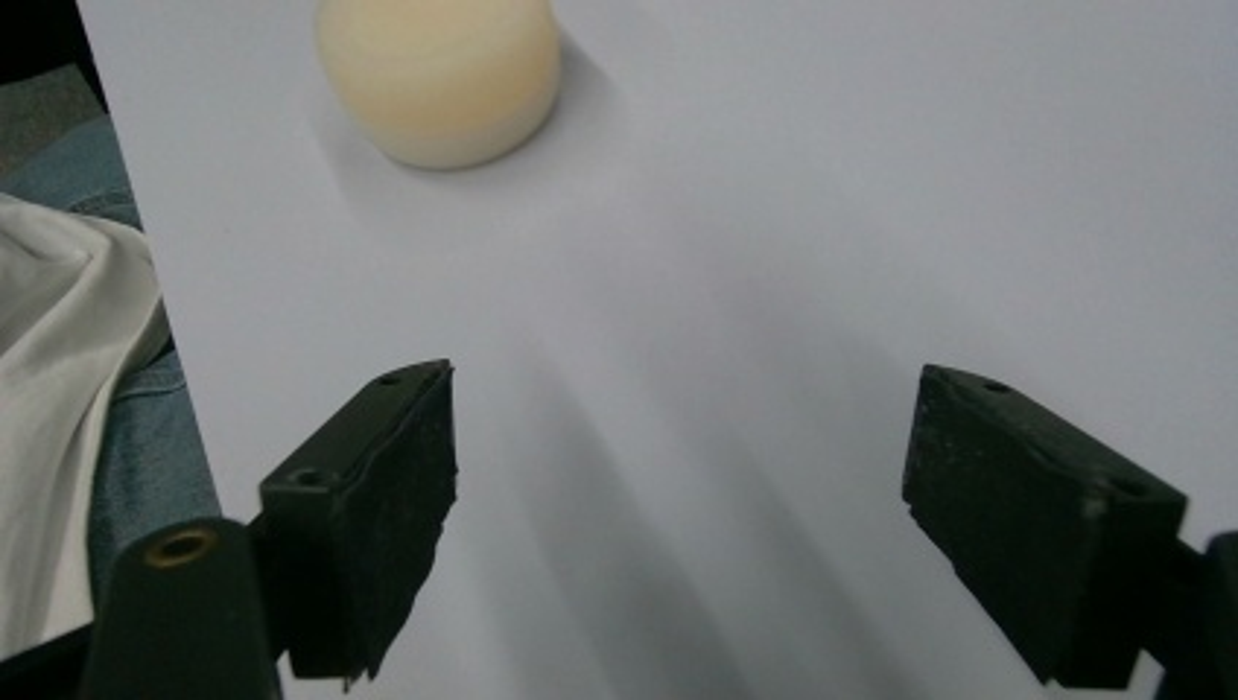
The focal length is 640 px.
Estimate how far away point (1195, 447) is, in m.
0.13
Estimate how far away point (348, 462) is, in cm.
6.7
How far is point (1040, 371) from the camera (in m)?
0.14
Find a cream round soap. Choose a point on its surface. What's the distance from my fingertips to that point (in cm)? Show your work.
Where the fingertips would meet: at (668, 386), depth ≈ 11.2 cm
Cream round soap: at (439, 65), depth ≈ 15.7 cm
Ahead = object depth - fingertip depth = 15.7 - 11.2 = 4.5 cm
Right of the fingertips ≈ -5.3 cm
Down from the fingertips ≈ -7.7 cm
Distance = √(ahead² + right² + down²) = √(4.5² + (-5.3)² + (-7.7)²) = 10.4 cm
